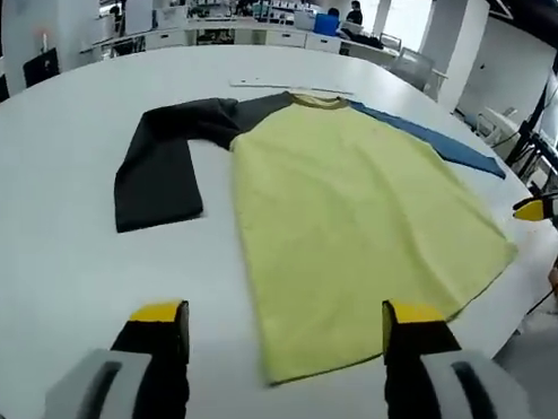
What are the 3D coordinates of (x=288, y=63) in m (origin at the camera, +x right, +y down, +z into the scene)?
(0.028, -0.449, 0.639)

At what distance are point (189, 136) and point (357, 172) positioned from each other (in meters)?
0.219

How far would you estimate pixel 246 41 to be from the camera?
11.462 feet

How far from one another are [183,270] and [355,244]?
0.147 meters

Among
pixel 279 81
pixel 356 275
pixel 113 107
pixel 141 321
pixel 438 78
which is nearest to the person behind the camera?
pixel 141 321

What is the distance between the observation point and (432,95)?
2903mm

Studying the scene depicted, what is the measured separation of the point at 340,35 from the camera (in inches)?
83.26

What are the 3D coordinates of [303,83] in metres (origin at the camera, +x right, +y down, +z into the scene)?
(0.057, -0.298, 0.506)

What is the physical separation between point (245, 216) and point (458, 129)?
2.241 ft

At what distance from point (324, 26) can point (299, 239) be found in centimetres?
276.6

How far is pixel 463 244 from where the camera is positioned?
220 millimetres

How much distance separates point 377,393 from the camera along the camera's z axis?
0.118 m

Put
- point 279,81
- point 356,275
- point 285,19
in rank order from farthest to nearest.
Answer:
point 285,19 → point 279,81 → point 356,275

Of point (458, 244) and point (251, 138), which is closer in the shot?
point (458, 244)

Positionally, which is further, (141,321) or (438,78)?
(438,78)

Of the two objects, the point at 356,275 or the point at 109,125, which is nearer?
the point at 356,275

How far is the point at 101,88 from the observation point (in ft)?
1.396

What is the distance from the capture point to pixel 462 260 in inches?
8.02

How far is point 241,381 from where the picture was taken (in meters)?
0.121

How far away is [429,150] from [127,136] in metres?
0.489

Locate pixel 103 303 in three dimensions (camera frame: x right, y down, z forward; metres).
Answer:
(-0.135, 0.073, 0.136)

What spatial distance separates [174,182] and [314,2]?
20.036ft

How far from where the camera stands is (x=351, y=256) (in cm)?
19.6
